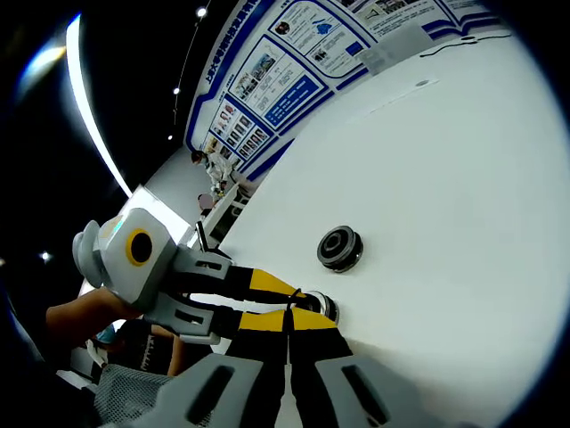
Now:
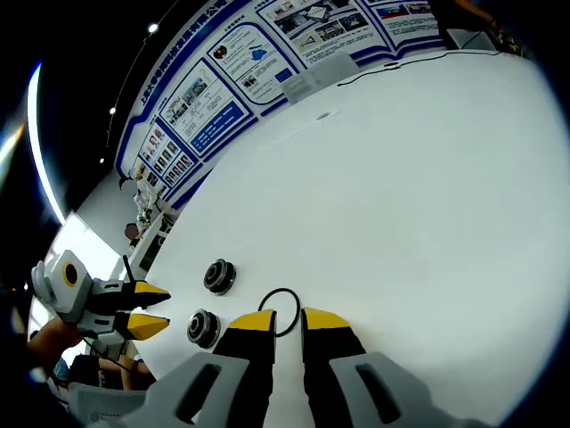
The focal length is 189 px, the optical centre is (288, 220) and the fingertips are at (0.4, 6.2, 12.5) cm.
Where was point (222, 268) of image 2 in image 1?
[348, 239]
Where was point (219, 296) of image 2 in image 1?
[338, 274]
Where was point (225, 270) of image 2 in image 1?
[353, 242]
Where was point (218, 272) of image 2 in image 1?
[343, 243]
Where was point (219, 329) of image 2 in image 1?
[338, 319]
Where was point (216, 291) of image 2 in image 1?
[336, 267]
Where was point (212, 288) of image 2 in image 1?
[331, 263]
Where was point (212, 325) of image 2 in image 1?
[331, 313]
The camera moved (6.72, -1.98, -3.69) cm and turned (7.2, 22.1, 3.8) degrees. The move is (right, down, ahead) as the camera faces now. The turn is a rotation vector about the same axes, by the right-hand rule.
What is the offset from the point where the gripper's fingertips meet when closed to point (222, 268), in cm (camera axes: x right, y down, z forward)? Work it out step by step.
Match in image 1: (348, 239)
Lens distortion: too large to triangulate
Estimated depth ≈ 20.3 cm
Right of the camera ≈ -7.7 cm
Down from the camera ≈ 5.5 cm
From the fingertips = (right, down, depth) - fingertips = (-7.7, 5.5, 20.3) - (0.4, 6.2, 12.5) = (-8.1, -0.7, 7.8) cm
Between the fingers? no
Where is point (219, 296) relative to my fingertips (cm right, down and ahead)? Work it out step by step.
Match in image 1: (338, 274)
Lens distortion: too large to triangulate
Estimated depth ≈ 20.4 cm
Right of the camera ≈ -8.3 cm
Down from the camera ≈ 9.1 cm
From the fingertips = (right, down, depth) - fingertips = (-8.3, 9.1, 20.4) - (0.4, 6.2, 12.5) = (-8.7, 2.9, 7.9) cm
Between the fingers? no
